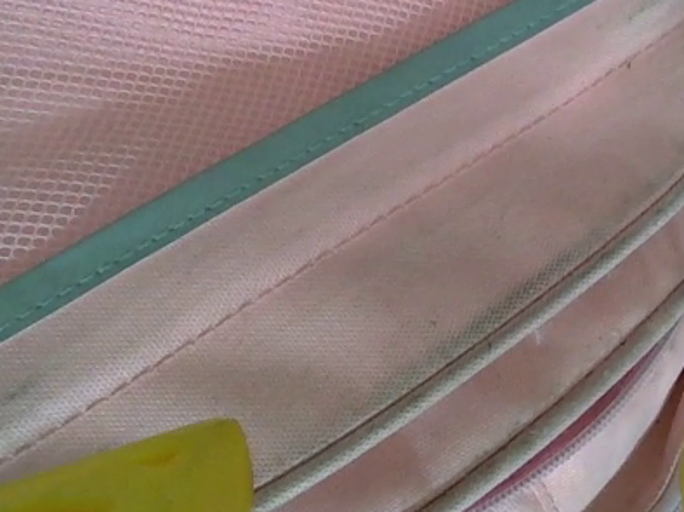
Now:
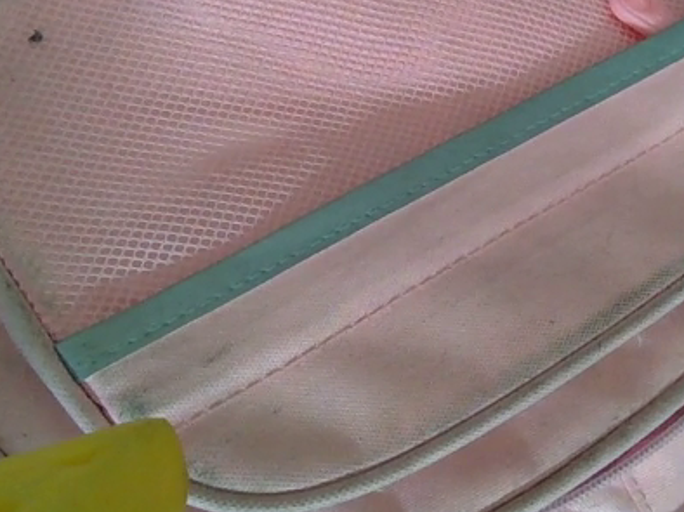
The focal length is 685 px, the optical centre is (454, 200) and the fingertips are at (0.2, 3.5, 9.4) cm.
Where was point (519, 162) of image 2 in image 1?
[393, 136]
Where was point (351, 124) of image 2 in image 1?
[191, 96]
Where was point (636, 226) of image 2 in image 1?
[532, 205]
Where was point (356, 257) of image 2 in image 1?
[195, 260]
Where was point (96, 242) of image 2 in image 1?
out of view
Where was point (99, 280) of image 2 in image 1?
out of view
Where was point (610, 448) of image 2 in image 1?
[511, 458]
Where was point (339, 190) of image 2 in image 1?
[174, 178]
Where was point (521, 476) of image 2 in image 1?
[411, 495]
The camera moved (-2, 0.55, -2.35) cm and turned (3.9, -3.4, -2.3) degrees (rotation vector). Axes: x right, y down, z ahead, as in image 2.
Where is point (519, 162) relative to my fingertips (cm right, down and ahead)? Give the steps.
Same point in image 1: (393, 136)
Lens distortion: small
Corrected for the turn = (393, 136) rotated by (-3.9, 3.4, 2.3) degrees = (436, 181)
Parallax in x = 436 - 519 = -83 px
Pixels from centre = 436 - 454 = -18 px
Depth = (focal length * move right - pixels from centre * move ahead) / parallax = (685 * (-2) - (-18) * (-2.35)) / (-83) = (-1370 - 42.3) / (-83) = -1412.3 / (-83) = 17.0 cm
Right of the camera = (x - centre x) * depth / focal length = (519 - 454) * 17.0 / 685 = 1.6 cm
Down from the camera = (y - centre y) * depth / focal length = (162 - 200) * 17.0 / 685 = -0.9 cm
From the fingertips = (right, down, depth) - fingertips = (1.6, -0.9, 17.0) - (0.2, 3.5, 9.4) = (1.4, -4.4, 7.6) cm
Between the fingers? no
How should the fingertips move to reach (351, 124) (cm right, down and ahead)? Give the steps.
Same point in image 1: (191, 96)
Lens distortion: small
Corrected for the turn = (191, 96) rotated by (-3.9, 3.4, 2.3) degrees = (242, 136)
Parallax in x = 242 - 351 = -109 px
Pixels from centre = 242 - 454 = -212 px
Depth = (focal length * move right - pixels from centre * move ahead) / parallax = (685 * (-2) - (-212) * (-2.35)) / (-109) = (-1370 - 498.2) / (-109) = -1868.2 / (-109) = 17.1 cm
Right of the camera = (x - centre x) * depth / focal length = (351 - 454) * 17.1 / 685 = -2.6 cm
Down from the camera = (y - centre y) * depth / focal length = (124 - 200) * 17.1 / 685 = -1.9 cm
From the fingertips = (right, down, depth) - fingertips = (-2.6, -1.9, 17.1) - (0.2, 3.5, 9.4) = (-2.8, -5.4, 7.7) cm
Between the fingers? no
